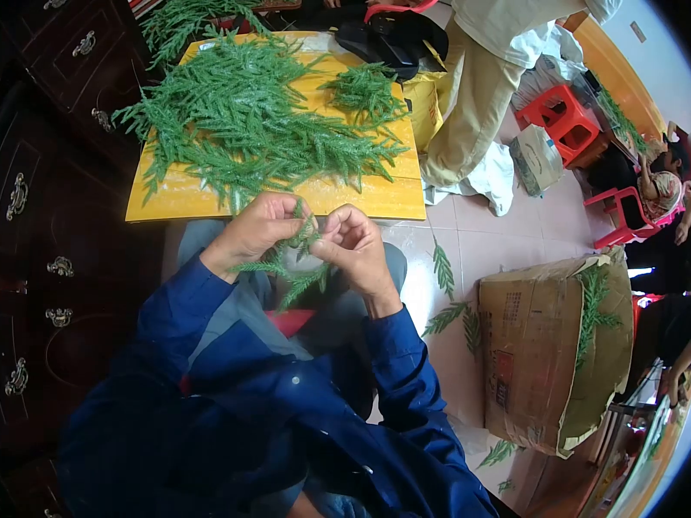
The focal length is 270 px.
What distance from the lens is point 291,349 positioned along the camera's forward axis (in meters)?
0.453

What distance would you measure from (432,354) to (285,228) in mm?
887

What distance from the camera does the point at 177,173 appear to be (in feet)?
1.404

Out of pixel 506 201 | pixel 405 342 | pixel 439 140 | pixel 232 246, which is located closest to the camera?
pixel 232 246

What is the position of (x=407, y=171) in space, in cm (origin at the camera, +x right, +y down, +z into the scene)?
(12.3, -17.2, 49.9)

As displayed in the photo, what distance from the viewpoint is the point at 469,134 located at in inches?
29.54

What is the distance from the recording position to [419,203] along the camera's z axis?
49.0 centimetres

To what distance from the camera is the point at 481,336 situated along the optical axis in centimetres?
99.4

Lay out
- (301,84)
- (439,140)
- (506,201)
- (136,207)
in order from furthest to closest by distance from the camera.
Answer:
(506,201) > (439,140) > (301,84) > (136,207)

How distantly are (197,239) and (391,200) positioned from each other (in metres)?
0.358

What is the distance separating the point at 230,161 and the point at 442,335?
94.7 cm

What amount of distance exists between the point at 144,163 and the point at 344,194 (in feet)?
1.406

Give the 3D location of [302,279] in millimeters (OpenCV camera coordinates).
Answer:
(-55, 27, 339)

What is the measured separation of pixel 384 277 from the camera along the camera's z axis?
0.336 metres

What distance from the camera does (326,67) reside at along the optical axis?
52.6 cm

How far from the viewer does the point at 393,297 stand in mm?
349

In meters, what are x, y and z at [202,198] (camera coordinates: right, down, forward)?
(-0.259, -0.112, 0.425)

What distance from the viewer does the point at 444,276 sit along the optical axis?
1.019 m

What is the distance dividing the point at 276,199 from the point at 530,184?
142.6 centimetres

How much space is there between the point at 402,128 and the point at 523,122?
140.4 cm

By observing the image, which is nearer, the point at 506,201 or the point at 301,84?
the point at 301,84
